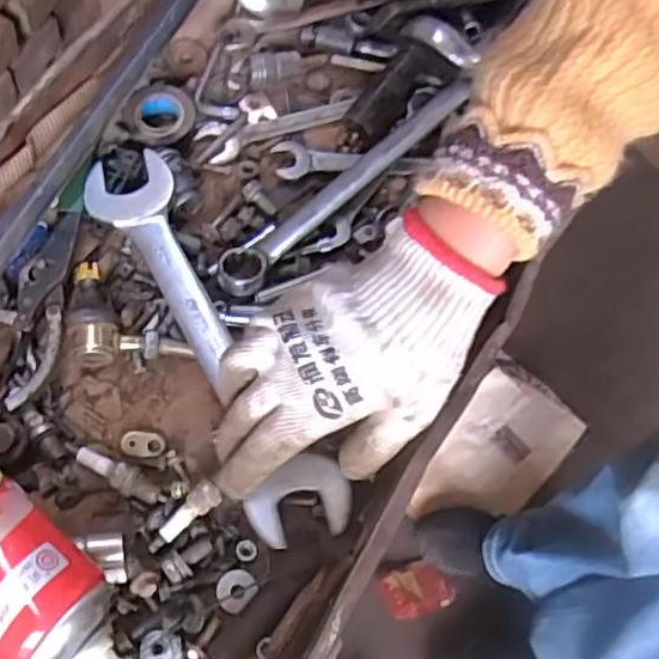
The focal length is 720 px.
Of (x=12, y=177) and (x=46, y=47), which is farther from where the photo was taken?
(x=46, y=47)

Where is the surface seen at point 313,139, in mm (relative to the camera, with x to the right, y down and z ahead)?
(-16, -146, 568)

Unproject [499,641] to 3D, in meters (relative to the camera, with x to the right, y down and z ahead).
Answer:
(0.222, 0.426, 1.024)

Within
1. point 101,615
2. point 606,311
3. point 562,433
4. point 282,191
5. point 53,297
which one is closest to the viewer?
point 101,615

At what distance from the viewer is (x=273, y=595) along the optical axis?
40.3 cm

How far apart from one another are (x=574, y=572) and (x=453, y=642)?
18.8 centimetres

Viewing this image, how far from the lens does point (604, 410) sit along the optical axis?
132.5 cm

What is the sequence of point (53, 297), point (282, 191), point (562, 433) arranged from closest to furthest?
point (53, 297) → point (282, 191) → point (562, 433)

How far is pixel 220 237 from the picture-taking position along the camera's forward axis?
0.51 m

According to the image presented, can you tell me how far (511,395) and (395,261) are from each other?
91.7cm

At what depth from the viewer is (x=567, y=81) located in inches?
13.69

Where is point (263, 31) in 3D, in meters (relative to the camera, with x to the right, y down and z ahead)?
(-0.056, -0.236, 0.580)

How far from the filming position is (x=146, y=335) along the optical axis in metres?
0.46

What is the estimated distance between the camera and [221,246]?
50.9 cm

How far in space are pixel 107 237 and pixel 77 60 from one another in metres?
0.13

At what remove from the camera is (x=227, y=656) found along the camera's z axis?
1.280 ft

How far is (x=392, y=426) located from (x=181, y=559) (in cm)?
14.6

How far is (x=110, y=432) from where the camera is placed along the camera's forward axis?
443 millimetres

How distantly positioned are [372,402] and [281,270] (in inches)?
6.47

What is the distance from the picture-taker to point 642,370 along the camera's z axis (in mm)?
1370

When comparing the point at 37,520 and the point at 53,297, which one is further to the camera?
the point at 53,297

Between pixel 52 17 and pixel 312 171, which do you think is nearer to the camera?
pixel 312 171

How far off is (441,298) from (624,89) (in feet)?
0.39
